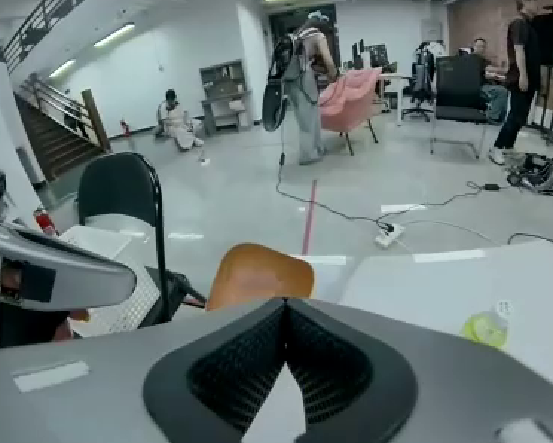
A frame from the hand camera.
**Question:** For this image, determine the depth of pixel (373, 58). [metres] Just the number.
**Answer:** 2.34

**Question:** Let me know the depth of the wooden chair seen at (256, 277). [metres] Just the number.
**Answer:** 0.55

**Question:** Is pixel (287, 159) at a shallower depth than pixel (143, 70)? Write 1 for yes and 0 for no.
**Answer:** 1

